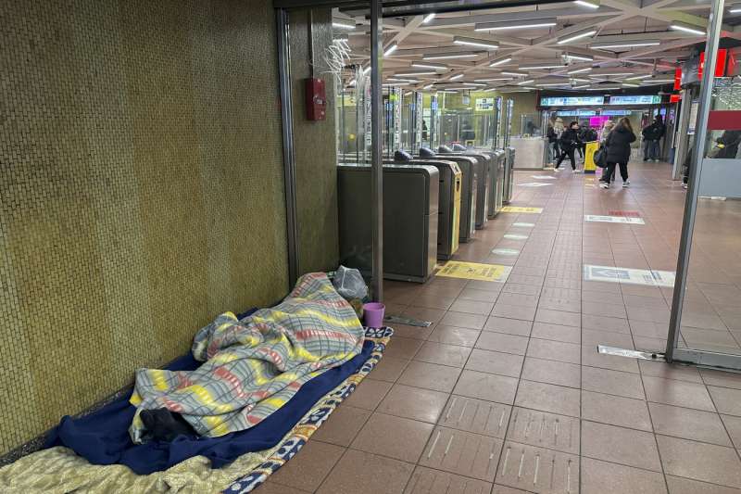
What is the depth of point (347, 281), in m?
3.66
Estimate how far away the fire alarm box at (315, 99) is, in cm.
377.7
